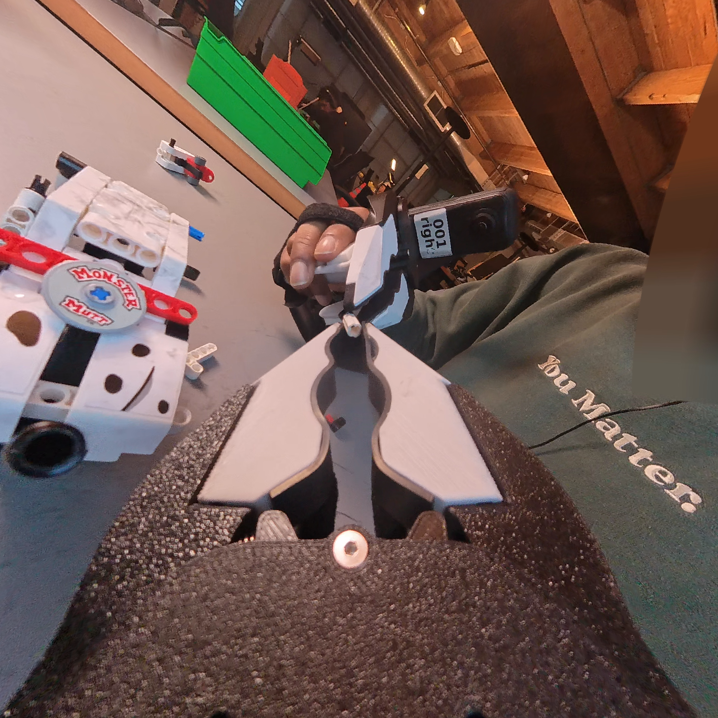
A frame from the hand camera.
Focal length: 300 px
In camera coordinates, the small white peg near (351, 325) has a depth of 5.4 inches.
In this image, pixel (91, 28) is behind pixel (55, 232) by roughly 13.2 inches.
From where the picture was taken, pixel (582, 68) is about 119.3 inches away.
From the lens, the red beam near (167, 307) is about 4.4 inches away.
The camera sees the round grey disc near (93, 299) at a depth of 3.5 inches.
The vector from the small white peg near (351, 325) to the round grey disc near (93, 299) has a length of 3.5 inches.
